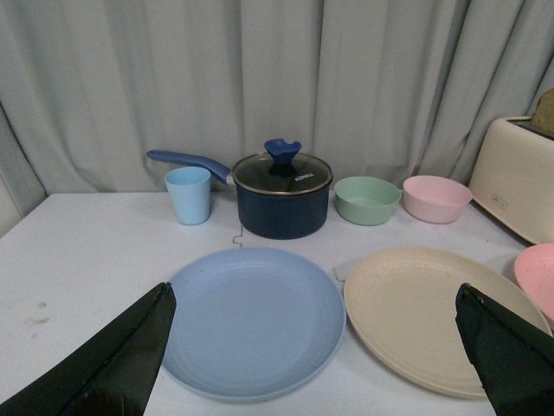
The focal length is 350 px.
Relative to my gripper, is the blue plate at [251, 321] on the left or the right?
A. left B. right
A
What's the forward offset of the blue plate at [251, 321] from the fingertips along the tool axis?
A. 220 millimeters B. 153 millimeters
A
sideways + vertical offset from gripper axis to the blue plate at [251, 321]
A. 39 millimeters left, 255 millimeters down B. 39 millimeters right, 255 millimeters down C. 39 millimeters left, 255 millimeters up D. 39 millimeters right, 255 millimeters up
A
